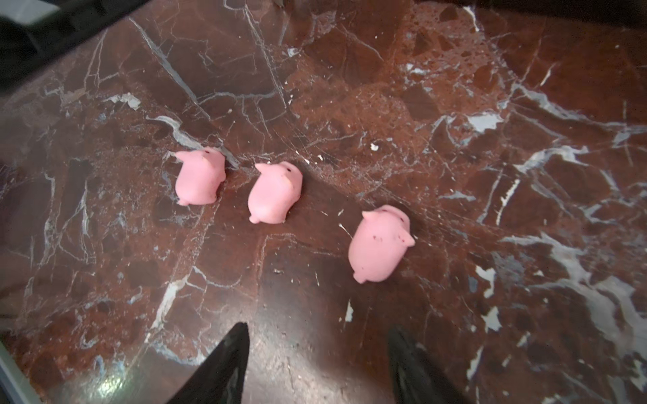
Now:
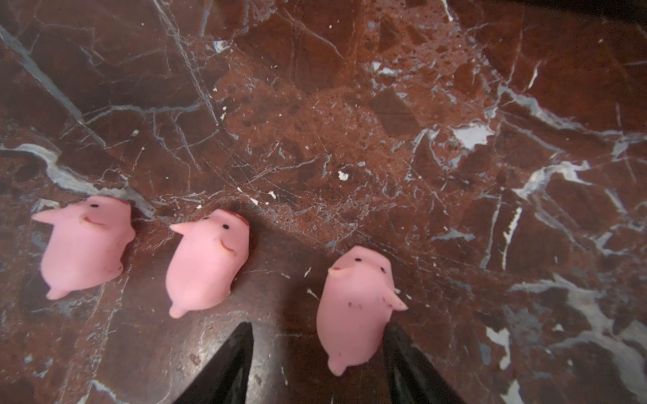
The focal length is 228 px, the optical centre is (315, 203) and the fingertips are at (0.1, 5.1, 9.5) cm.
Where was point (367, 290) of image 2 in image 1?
[388, 229]
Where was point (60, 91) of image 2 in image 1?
[184, 82]
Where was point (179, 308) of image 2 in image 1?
[255, 217]
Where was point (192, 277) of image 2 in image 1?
[265, 199]
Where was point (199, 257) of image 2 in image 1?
[271, 186]
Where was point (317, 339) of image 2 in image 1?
[345, 258]
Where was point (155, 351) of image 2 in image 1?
[232, 253]
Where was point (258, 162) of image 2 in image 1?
[312, 134]
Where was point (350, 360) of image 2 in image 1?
[369, 274]
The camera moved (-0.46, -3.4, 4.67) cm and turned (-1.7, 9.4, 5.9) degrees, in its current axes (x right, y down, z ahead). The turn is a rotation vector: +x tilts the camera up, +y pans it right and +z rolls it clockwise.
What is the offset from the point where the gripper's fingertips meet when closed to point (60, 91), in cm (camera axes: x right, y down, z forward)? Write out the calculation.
In image 1: (184, 82)
Lens distortion: small
Corrected for the turn = (184, 82) rotated by (1.7, -9.4, -5.9) degrees = (111, 75)
Disparity in x = 111 - 60 = 51 px
Pixels from centre = 111 - 315 = -204 px
Depth = (focal length * move right - pixels from centre * move ahead) / disparity = (228 * (-0.46) - (-204) * 4.67) / 51 = (-104.88 - (-952.68)) / 51 = 847.8 / 51 = 16.6 cm
Right of the camera: about -18.7 cm
Down from the camera: about -7.7 cm
Offset = (right, down, depth) - fingertips = (-18.7, -7.7, 16.6) - (0.1, 5.1, 9.5) = (-18.8, -12.8, 7.1) cm
Between the fingers? no
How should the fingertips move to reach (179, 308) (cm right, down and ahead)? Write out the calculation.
In image 1: (255, 217)
Lens distortion: small
Corrected for the turn = (255, 217) rotated by (1.7, -9.4, -5.9) degrees = (215, 219)
Disparity in y = 219 - 308 = -89 px
Pixels from centre = 219 - 203 = 16 px
Depth = (focal length * move down - pixels from centre * move ahead) / disparity = (228 * (-3.4) - 16 * 4.67) / (-89) = (-775.2 - 74.72) / (-89) = -849.92 / (-89) = 9.5 cm
Right of the camera: about -5.7 cm
Down from the camera: about 4.1 cm
Offset = (right, down, depth) - fingertips = (-5.7, 4.1, 9.5) - (0.1, 5.1, 9.5) = (-5.8, -1.0, 0.0) cm
Between the fingers? no
